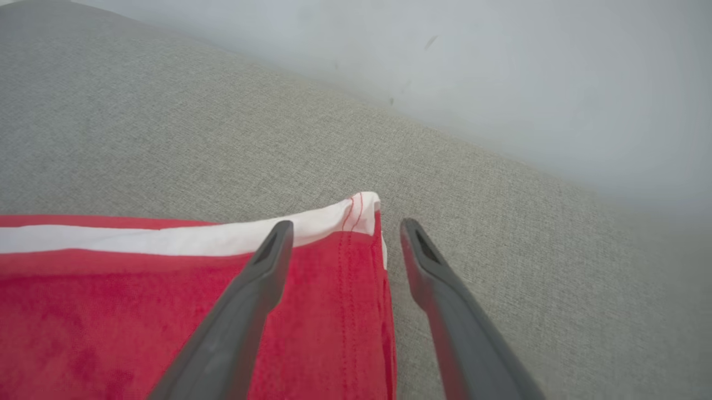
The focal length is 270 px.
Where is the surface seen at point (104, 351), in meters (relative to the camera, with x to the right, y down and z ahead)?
(-0.117, 0.061, 0.120)

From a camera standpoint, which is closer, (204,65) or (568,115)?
(204,65)

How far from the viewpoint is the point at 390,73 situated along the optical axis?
0.344 metres

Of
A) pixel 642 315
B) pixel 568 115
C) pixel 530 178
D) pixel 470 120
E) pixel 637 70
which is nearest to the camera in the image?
pixel 642 315

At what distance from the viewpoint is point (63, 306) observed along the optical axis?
0.128 meters

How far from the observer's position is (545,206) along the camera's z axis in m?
0.189

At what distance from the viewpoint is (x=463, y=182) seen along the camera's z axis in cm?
19.6

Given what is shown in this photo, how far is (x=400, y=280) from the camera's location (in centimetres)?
15.6

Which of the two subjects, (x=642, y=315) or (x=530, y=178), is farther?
(x=530, y=178)

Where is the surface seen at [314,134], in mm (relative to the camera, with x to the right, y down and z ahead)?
(-33, -68, 213)

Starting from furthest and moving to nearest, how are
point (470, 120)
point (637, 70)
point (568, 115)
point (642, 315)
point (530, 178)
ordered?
point (470, 120) → point (568, 115) → point (637, 70) → point (530, 178) → point (642, 315)

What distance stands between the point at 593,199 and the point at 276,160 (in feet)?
0.777

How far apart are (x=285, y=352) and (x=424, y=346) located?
0.224 feet

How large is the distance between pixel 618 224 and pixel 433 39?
0.817ft

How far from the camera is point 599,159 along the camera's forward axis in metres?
0.304

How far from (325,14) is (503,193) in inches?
11.82

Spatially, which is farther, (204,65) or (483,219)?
(204,65)

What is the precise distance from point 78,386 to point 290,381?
0.093m

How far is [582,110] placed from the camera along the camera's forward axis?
0.276 metres

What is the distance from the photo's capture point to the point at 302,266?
149 mm

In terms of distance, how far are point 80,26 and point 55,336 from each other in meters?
0.382

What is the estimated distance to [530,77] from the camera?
277 millimetres

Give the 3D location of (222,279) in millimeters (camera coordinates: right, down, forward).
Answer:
(-70, 31, 141)
